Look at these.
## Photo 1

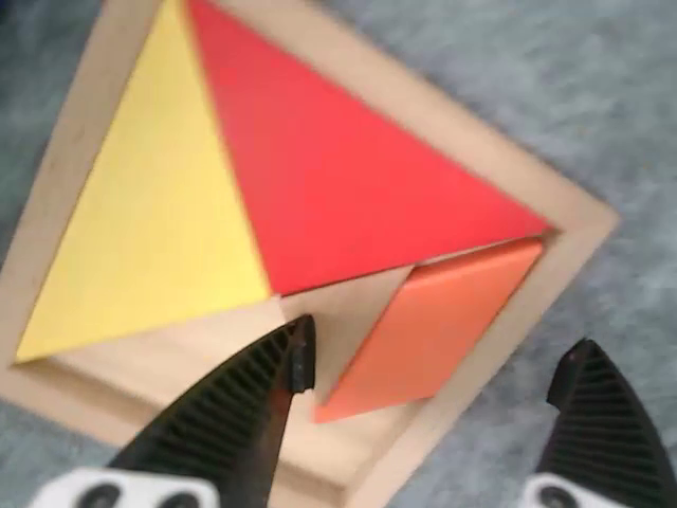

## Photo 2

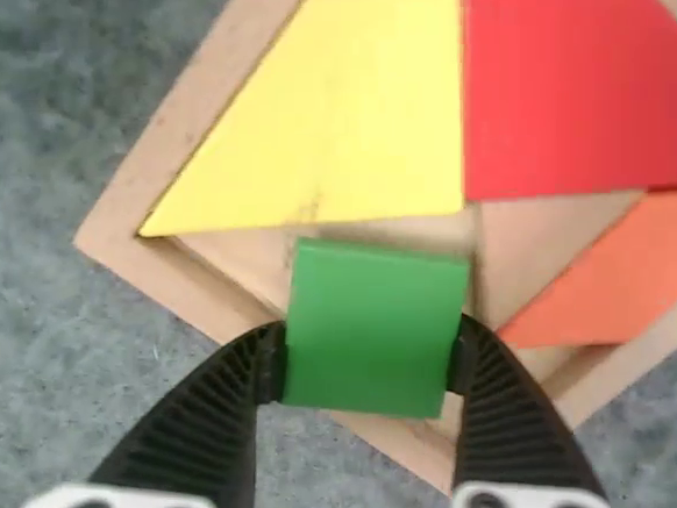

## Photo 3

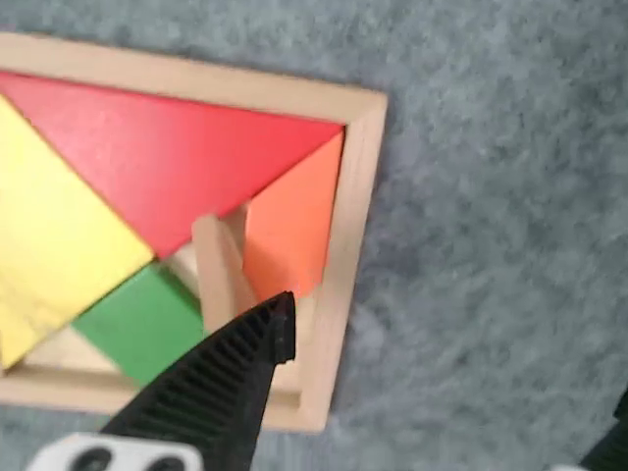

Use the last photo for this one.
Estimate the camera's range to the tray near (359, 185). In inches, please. Its depth is about 5.2 in.
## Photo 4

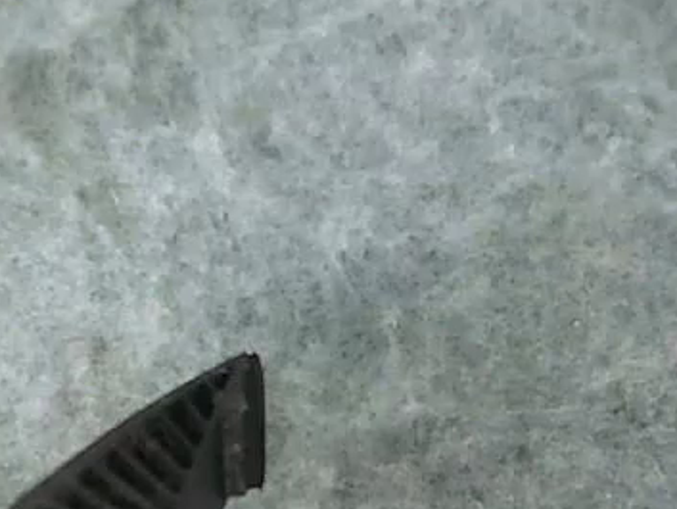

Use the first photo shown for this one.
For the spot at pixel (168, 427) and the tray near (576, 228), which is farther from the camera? Probably the tray near (576, 228).
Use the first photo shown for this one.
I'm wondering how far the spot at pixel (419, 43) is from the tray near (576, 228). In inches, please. Roughly 2.1 in.
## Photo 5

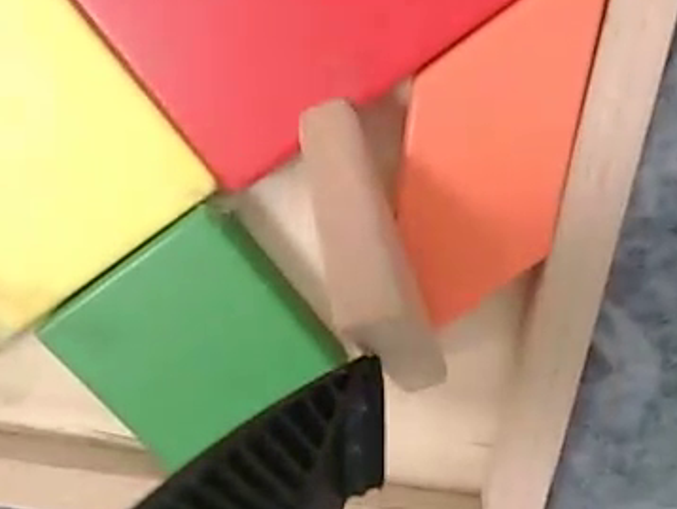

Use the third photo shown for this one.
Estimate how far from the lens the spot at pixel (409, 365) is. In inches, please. 6.4 in.
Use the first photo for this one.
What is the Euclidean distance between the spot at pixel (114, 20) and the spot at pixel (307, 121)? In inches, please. It comes to 1.7 in.
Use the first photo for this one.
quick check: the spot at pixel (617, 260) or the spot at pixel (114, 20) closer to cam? The spot at pixel (114, 20) is closest.
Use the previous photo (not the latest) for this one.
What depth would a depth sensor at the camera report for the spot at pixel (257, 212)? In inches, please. The camera is 5.2 in from the spot at pixel (257, 212).
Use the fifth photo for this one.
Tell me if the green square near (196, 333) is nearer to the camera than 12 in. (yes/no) yes
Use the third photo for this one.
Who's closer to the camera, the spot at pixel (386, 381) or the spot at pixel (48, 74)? The spot at pixel (48, 74) is in front.
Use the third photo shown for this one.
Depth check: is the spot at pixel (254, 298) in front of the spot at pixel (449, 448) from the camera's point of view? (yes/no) yes
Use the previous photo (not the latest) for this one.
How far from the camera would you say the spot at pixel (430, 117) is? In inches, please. It's roughly 5.3 in from the lens.
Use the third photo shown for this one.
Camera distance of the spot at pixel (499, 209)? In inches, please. The spot at pixel (499, 209) sits about 5.7 in away.
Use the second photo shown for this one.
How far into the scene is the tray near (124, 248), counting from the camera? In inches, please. That's 4.5 in.
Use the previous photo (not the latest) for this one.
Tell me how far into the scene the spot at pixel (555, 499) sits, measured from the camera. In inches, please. Estimated at 5.7 in.
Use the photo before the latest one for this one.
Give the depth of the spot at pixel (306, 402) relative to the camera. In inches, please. I'd say 5.4 in.
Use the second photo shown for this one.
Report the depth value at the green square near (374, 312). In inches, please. Depth: 4.3 in.
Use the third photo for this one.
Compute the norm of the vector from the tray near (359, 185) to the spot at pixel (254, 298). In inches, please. The distance is about 1.9 in.
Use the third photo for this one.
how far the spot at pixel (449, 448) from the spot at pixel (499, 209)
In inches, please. About 3.9 in apart.
